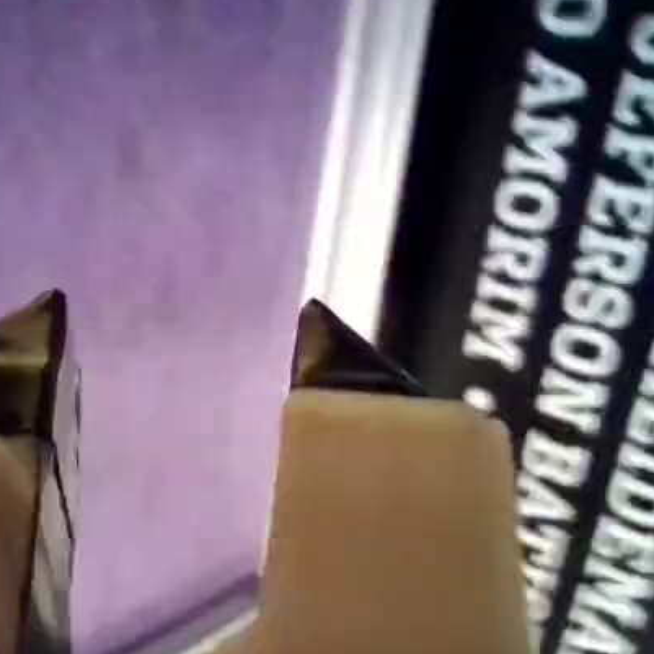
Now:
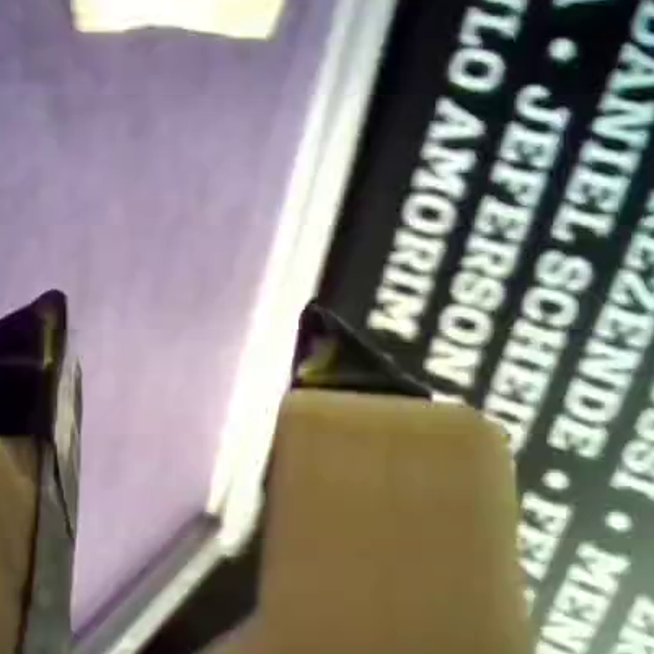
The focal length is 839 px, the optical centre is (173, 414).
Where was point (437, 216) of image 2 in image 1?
[536, 209]
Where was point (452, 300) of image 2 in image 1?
[565, 318]
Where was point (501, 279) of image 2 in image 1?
[627, 287]
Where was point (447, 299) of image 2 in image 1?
[559, 316]
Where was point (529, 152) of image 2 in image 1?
[650, 113]
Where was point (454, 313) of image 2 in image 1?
[569, 335]
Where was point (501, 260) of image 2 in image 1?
[625, 261]
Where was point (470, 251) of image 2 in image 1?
[582, 252]
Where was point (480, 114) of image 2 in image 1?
[583, 68]
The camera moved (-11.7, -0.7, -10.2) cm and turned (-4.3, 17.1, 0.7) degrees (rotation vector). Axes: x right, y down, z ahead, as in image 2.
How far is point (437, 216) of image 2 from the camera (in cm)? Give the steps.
Same point in image 1: (536, 209)
Lens distortion: small
With the camera's turn undone = (536, 209) rotated by (4.3, -17.1, -0.7) degrees = (267, 157)
Parallax in x = 267 - 437 = -170 px
Pixels from centre = 267 - 173 = 94 px
Depth = (focal length × move right - pixels from centre × move ahead) / parallax = (839 × (-11.7) - 94 × (-10.2)) / (-170) = (-9816.3 - (-958.8)) / (-170) = -8857.5 / (-170) = 52.1 cm
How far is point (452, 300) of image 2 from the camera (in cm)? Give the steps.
Same point in image 1: (565, 318)
Lens distortion: small
With the camera's turn undone = (565, 318) rotated by (4.3, -17.1, -0.7) degrees = (291, 261)
Parallax in x = 291 - 452 = -161 px
Pixels from centre = 291 - 173 = 118 px
Depth = (focal length × move right - pixels from centre × move ahead) / parallax = (839 × (-11.7) - 118 × (-10.2)) / (-161) = (-9816.3 - (-1203.6)) / (-161) = -8612.7 / (-161) = 53.5 cm
